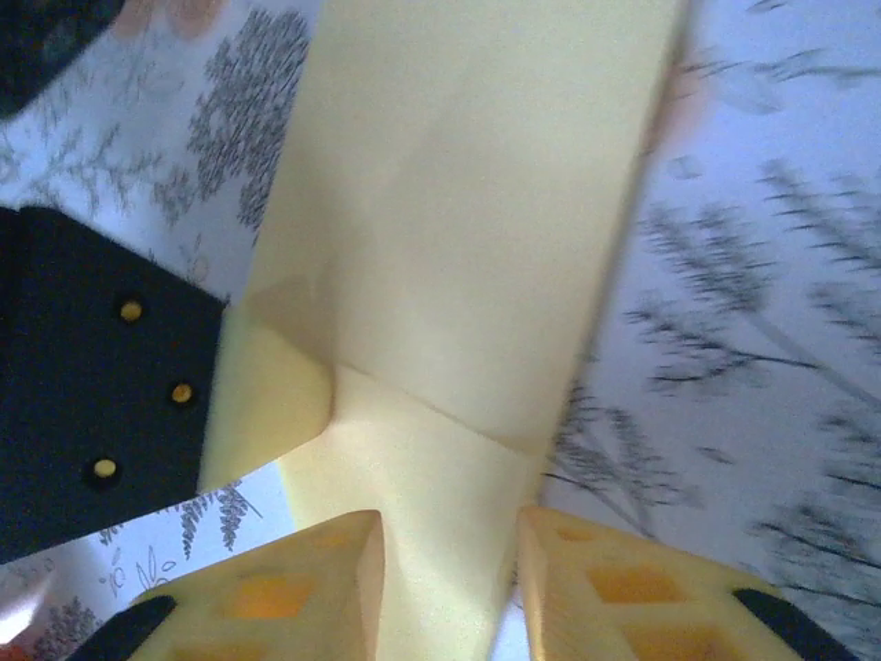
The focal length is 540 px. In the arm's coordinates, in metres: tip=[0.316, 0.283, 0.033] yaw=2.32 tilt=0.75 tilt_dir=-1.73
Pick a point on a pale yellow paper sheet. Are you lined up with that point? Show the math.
Pale yellow paper sheet: pixel (457, 171)
Where the gripper would land, going straight down: (497, 514)
Offset right in the picture ≈ -0.006 m
Offset up in the picture ≈ 0.074 m
Picture right, in the arm's axes = (cos(yaw), sin(yaw)) = (cos(2.32), sin(2.32)) = (-0.681, 0.732)
Picture up, in the arm's axes = (-sin(yaw), cos(yaw)) = (-0.732, -0.681)
Move = offset right × picture right + offset up × picture up = -0.006 × (-0.681, 0.732) + 0.074 × (-0.732, -0.681) = (-0.050, -0.055) m
Goal = tip + move = (0.316, 0.283) + (-0.050, -0.055) = (0.266, 0.228) m
Length of the move = √((-0.050)² + (-0.055)²) = 0.074 m
Lined up (within 0.02 m)? 0.074 ≥ 0.02, so no
